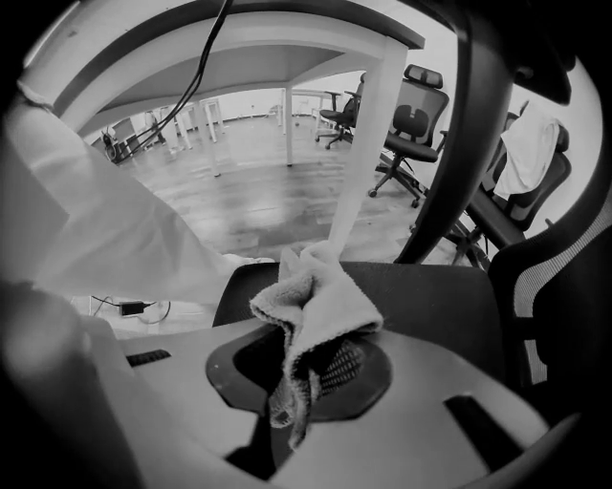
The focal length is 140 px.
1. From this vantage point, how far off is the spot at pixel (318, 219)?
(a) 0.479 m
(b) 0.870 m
(b)
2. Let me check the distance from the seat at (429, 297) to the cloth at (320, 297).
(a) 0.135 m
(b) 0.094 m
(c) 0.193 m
(a)
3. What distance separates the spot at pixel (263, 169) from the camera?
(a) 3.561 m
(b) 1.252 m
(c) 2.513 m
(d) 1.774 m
(b)
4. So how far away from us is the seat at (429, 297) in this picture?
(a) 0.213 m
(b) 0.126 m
(b)
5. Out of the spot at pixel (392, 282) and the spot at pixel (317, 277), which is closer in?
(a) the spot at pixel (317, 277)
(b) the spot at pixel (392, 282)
(a)
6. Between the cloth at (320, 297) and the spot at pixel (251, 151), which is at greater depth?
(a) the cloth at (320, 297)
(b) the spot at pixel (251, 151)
(b)
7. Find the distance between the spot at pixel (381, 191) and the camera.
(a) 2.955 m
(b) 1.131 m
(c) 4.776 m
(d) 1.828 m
(b)
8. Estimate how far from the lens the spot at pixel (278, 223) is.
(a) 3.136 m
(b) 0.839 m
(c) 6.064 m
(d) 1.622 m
(b)
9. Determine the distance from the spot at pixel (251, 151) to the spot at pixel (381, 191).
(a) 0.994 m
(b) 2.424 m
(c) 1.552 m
(c)
